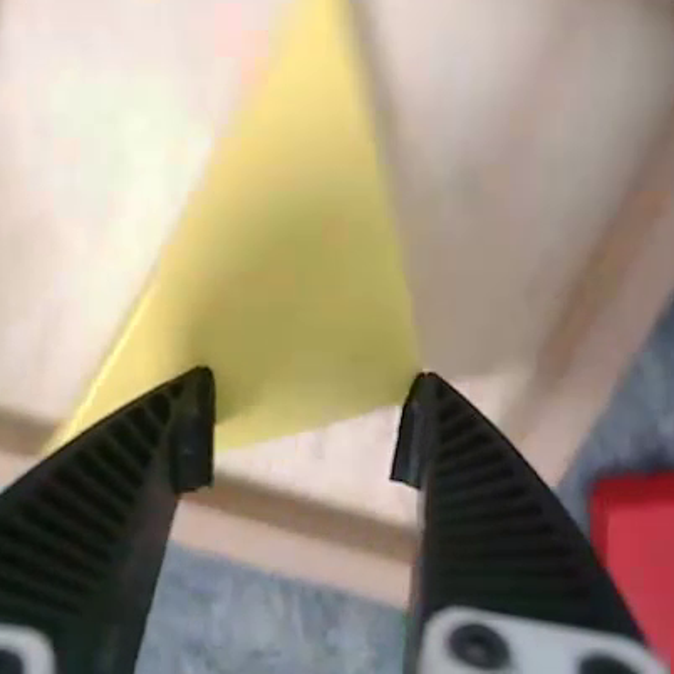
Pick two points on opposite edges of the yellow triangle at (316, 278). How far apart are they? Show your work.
True span: about 4.3 cm
Opposite edges: (185, 206), (414, 332)
Span in the image = sqrt((414 - 185)^2 + (332 - 206)^2) = 261 px
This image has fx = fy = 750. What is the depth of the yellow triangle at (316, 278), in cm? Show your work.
Depth = focal length * true span / span in the image = 750 * 4.3 / 261 = 12.4 cm
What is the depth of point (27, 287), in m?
0.123
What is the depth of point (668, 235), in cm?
11.1
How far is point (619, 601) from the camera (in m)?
0.080
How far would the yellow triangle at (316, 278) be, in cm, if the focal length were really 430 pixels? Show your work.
Depth = focal length * true span / span in the image = 430 * 4.3 / 261 = 7.1 cm
